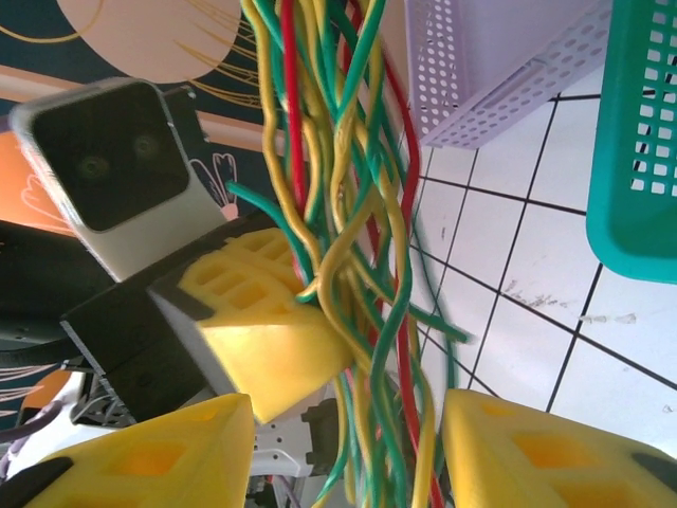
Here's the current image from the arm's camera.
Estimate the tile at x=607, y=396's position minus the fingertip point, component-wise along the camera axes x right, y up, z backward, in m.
0.210, -0.074, -0.233
